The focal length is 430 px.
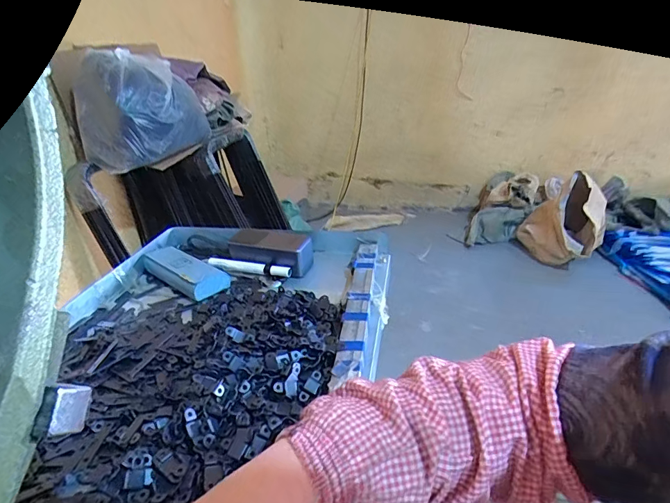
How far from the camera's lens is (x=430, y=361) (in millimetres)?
347

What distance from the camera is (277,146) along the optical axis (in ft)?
9.035

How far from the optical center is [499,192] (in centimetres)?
233.6

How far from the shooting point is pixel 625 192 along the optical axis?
95.54 inches

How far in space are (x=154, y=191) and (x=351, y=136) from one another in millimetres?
1305

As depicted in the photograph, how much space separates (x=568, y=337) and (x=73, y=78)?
7.674ft

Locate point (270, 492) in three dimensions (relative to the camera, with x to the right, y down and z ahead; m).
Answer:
(-0.038, 0.141, 0.252)

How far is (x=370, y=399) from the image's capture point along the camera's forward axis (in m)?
0.314

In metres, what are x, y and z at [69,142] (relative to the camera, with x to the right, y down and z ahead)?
(-0.851, -0.347, 1.371)

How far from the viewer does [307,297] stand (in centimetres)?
58.3

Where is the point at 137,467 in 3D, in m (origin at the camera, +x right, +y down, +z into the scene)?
(-0.159, 0.173, 0.344)

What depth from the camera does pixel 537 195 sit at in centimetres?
247.3

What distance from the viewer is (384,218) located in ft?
9.052

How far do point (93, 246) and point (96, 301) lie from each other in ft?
3.350

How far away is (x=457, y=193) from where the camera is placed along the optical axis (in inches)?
103.46

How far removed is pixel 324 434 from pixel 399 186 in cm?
260.4

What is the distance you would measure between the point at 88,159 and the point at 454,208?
208.9 centimetres

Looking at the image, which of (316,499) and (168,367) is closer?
(316,499)

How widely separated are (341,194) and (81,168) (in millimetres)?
1687

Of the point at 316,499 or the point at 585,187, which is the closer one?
the point at 316,499

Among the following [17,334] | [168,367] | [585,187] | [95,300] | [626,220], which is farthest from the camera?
[626,220]

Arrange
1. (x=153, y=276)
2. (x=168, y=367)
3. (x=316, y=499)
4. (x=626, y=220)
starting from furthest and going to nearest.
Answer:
(x=626, y=220) → (x=153, y=276) → (x=168, y=367) → (x=316, y=499)

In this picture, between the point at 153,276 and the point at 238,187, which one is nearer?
the point at 153,276
